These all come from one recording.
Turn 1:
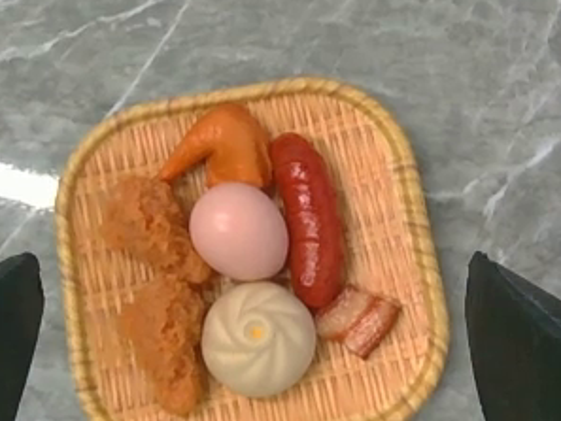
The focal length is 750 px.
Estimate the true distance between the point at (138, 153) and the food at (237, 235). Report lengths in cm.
8.2 cm.
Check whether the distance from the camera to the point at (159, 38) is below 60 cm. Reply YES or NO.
YES.
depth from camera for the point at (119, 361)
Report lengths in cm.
39.8 cm.
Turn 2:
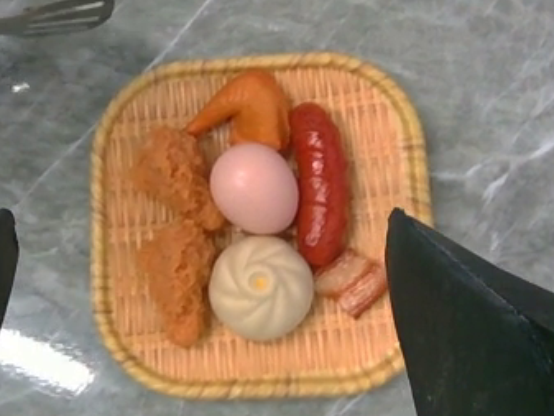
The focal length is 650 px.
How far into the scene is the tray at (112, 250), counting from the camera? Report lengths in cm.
38.5 cm.
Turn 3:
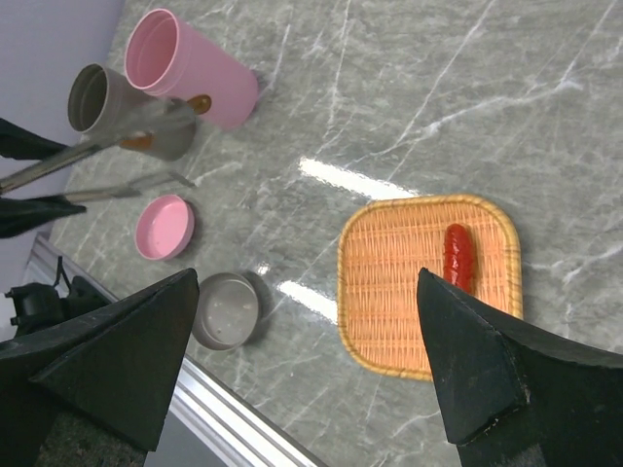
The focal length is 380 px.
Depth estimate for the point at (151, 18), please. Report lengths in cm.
49.6 cm.
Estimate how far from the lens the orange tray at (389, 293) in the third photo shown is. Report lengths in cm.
44.9 cm.
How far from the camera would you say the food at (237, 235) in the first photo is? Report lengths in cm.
38.0 cm.
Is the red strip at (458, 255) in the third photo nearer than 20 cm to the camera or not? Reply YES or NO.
NO.
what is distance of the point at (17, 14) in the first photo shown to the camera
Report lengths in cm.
45.1 cm.
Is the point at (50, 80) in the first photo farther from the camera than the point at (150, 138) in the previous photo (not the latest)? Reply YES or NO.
YES.
